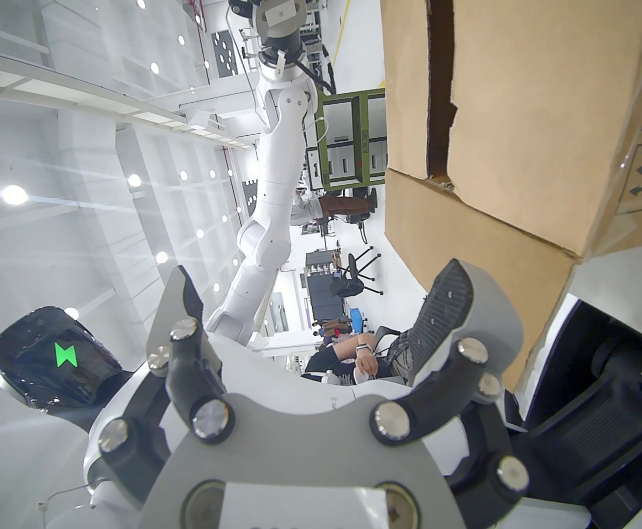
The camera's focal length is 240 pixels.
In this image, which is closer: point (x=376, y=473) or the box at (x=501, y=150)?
point (x=376, y=473)
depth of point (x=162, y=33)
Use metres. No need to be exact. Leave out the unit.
4.3
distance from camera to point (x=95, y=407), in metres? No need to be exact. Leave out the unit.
0.4
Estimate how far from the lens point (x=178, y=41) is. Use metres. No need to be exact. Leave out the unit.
4.7
